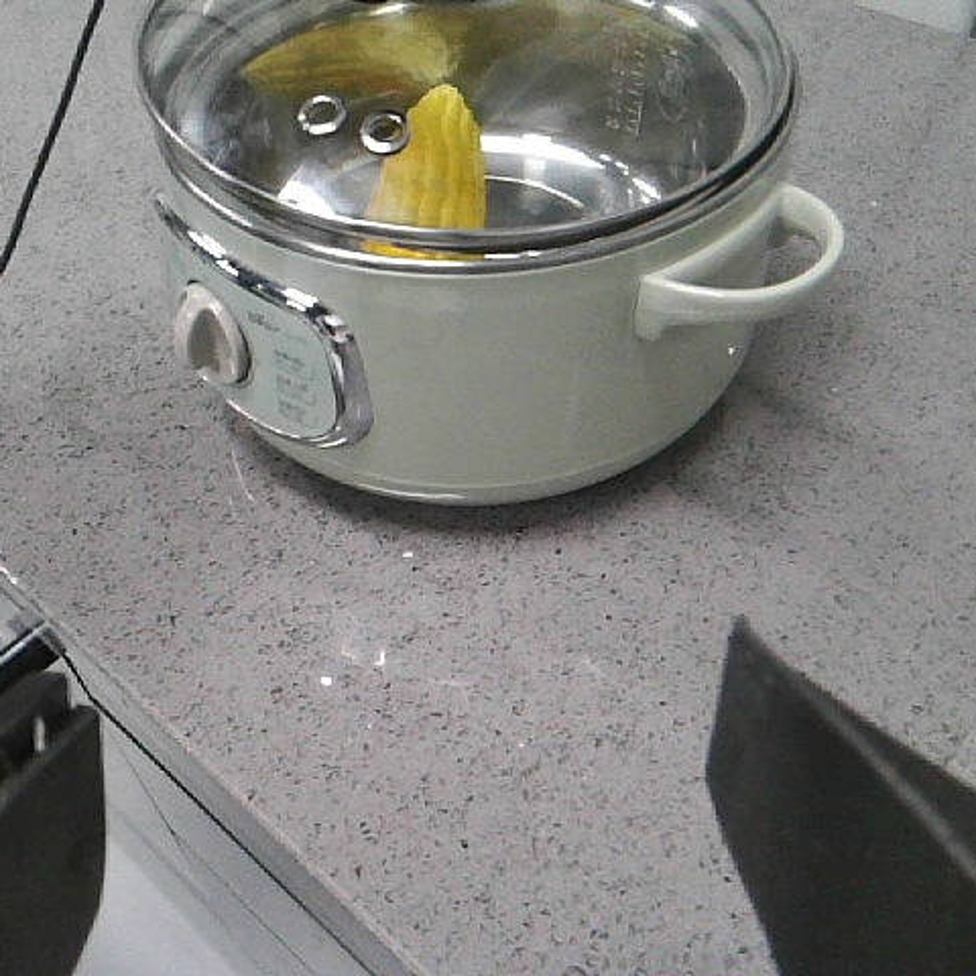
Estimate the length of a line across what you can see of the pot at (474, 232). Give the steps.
Actual size ≈ 23.1 cm
Edges: (167, 252), (838, 252)
Size in pixels = 838 - 167 = 671 px
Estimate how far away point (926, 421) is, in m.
0.432
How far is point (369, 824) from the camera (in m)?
0.333
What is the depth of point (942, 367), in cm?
45.2
